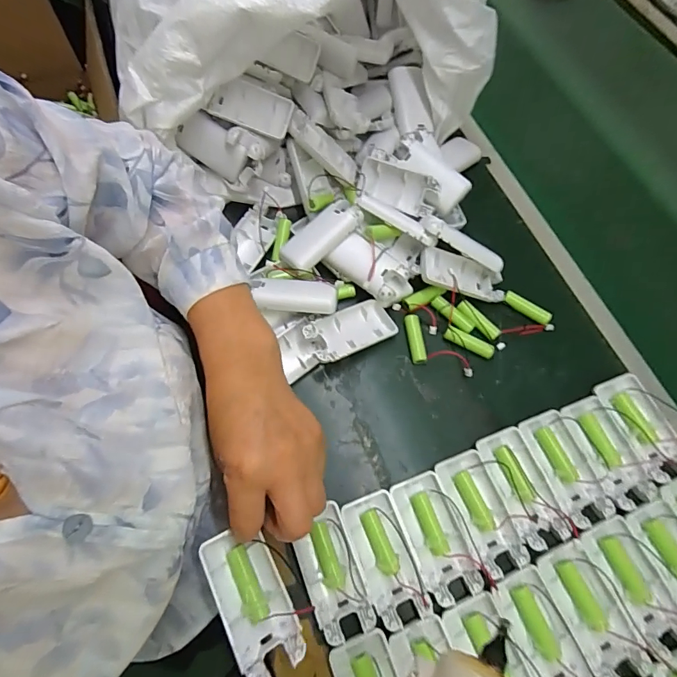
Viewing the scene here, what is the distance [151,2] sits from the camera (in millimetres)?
350

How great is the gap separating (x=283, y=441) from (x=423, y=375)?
187 mm

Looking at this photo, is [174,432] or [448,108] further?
[448,108]

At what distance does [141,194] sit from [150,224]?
26mm

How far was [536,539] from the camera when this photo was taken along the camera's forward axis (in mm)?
362

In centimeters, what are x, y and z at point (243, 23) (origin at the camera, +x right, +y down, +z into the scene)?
(-8.1, -26.5, 33.3)

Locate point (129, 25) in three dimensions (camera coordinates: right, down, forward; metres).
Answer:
(-0.193, -0.290, 0.362)

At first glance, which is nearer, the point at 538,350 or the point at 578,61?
the point at 538,350

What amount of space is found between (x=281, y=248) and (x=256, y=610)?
1.034 feet

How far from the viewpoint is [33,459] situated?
0.616 feet

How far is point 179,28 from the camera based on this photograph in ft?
1.099

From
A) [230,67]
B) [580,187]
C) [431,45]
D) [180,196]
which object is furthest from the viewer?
[580,187]

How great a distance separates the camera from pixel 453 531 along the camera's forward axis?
0.364 m

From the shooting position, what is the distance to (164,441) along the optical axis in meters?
0.250

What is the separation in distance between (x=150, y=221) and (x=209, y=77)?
158 mm

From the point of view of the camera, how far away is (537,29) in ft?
2.331

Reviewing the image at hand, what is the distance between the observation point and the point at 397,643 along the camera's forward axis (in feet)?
1.075

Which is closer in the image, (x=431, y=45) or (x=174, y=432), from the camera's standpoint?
(x=174, y=432)

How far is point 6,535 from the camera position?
7.60 inches

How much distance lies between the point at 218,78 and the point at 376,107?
20.4 centimetres

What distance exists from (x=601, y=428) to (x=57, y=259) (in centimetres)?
45.4

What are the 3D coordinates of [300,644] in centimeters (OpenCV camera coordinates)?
(-2.6, 20.8, 29.1)

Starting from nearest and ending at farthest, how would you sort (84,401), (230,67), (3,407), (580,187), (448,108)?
1. (3,407)
2. (84,401)
3. (230,67)
4. (448,108)
5. (580,187)
